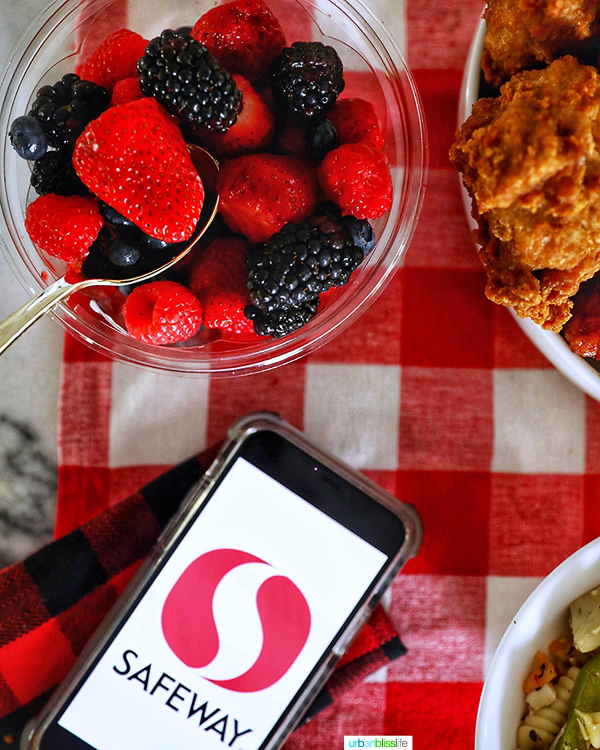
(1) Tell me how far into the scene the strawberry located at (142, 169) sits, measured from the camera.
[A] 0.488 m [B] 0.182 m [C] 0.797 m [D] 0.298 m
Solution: D
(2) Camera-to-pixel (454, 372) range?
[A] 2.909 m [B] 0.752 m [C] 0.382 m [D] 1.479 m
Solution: C
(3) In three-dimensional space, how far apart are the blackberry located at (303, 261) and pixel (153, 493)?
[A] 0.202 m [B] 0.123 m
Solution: B
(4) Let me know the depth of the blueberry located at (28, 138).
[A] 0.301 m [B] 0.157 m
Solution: A
